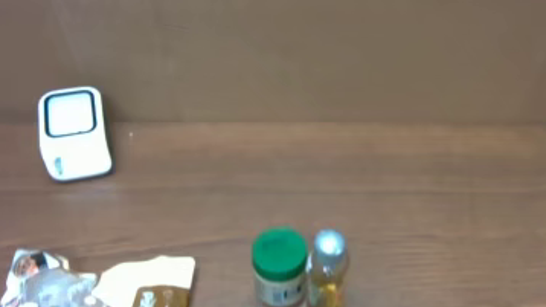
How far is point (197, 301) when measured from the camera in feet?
2.06

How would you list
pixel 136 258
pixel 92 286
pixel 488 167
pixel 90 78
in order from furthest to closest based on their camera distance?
1. pixel 90 78
2. pixel 488 167
3. pixel 136 258
4. pixel 92 286

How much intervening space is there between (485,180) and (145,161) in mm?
544

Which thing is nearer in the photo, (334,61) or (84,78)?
(334,61)

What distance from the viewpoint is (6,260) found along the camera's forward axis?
69.2 cm

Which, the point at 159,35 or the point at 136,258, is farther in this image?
the point at 159,35

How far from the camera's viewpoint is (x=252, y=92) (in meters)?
0.84

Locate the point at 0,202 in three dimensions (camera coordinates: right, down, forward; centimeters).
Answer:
(-39.6, 7.4, 77.0)

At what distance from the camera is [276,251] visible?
0.58 meters

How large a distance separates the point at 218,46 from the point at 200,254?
0.32 meters

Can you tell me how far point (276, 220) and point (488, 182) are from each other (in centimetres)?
34.2

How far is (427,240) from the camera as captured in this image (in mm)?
676

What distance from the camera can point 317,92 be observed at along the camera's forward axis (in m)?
0.83

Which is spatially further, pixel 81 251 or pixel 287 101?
pixel 287 101

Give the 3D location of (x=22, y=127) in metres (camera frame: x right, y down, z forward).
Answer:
(-0.419, -0.041, 0.894)

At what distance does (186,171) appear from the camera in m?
0.80

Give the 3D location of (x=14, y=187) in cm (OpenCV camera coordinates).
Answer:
(-38.7, 5.3, 79.3)

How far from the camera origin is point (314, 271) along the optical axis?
20.06 inches

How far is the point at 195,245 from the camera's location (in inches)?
27.31

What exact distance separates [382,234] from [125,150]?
0.44 meters

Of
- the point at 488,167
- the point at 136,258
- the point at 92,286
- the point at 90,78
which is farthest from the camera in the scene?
the point at 90,78

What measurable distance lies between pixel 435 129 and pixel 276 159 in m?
0.28

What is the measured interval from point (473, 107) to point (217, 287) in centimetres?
52.5
